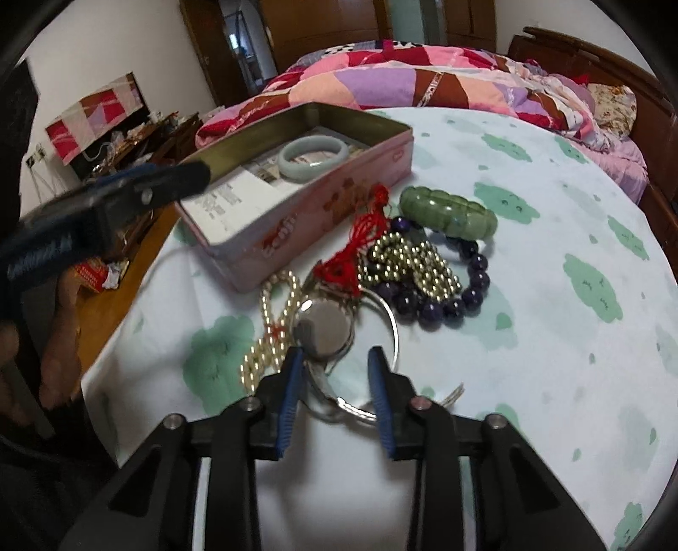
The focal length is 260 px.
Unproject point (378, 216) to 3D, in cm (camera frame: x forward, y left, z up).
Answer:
(16.9, -3.2, 4.9)

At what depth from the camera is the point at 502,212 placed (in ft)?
0.58

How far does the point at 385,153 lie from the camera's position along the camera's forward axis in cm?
18.2

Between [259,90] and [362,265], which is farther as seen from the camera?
[259,90]

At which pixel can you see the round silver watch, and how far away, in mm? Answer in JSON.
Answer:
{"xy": [324, 329], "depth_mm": 135}

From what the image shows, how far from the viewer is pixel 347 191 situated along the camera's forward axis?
17.9 cm

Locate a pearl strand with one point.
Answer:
(271,331)

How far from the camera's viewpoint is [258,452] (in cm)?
6.2

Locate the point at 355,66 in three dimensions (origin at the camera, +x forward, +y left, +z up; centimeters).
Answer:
(69.5, -9.2, 82.4)

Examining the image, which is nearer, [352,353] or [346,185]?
[352,353]

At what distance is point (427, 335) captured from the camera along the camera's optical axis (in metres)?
0.14

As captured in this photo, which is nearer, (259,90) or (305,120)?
(305,120)

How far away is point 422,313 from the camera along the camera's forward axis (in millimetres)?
137

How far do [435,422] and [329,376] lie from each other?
74mm

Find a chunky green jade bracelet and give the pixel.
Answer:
(447, 212)

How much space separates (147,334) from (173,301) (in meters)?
0.03

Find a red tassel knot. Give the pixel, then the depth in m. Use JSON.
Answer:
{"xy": [358, 241], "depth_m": 0.158}

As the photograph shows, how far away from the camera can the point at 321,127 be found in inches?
11.03

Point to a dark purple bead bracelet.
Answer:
(432, 312)

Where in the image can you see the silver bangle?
(384, 339)

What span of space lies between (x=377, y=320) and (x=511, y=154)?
26.5cm

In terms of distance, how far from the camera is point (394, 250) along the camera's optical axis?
0.15m

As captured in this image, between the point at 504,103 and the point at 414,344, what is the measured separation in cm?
95.8
